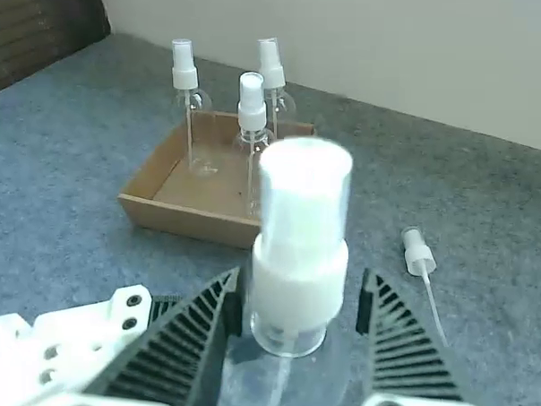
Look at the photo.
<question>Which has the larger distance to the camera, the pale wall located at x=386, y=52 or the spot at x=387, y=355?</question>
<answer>pale wall located at x=386, y=52</answer>
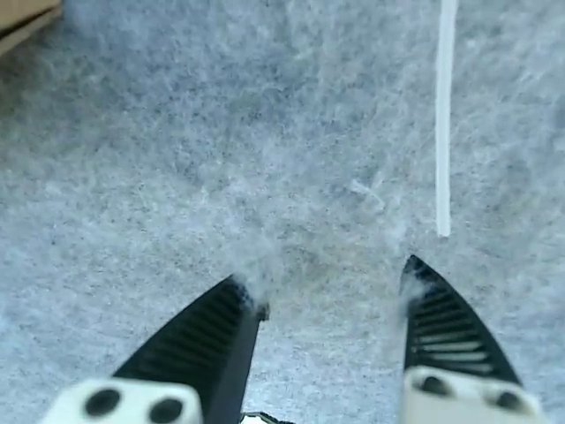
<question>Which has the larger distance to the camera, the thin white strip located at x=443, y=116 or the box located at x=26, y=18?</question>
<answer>thin white strip</answer>
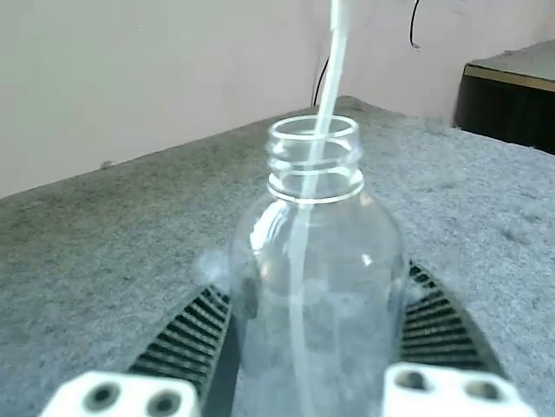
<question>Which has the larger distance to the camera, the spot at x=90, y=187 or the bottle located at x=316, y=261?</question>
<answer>spot at x=90, y=187</answer>
